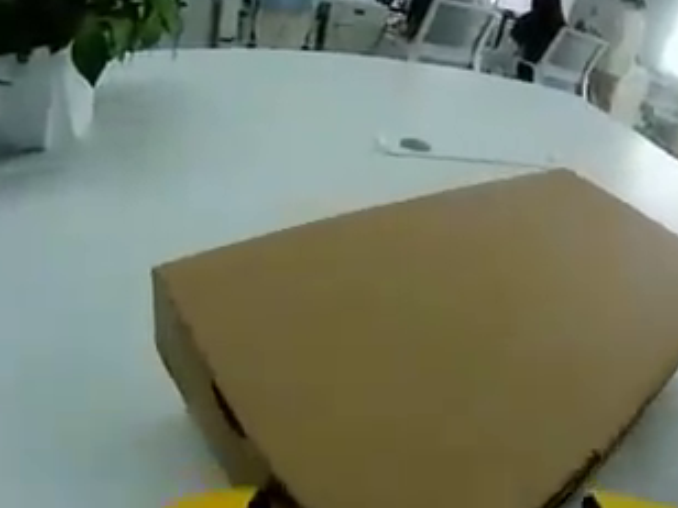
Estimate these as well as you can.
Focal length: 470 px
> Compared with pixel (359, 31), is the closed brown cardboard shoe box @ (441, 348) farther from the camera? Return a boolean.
false
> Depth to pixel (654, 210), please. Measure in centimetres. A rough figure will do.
53
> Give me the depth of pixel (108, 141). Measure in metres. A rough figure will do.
0.50
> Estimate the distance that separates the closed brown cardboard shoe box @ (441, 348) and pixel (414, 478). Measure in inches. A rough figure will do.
2
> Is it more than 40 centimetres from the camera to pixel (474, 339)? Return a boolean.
false
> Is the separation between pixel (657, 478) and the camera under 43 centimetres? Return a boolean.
true
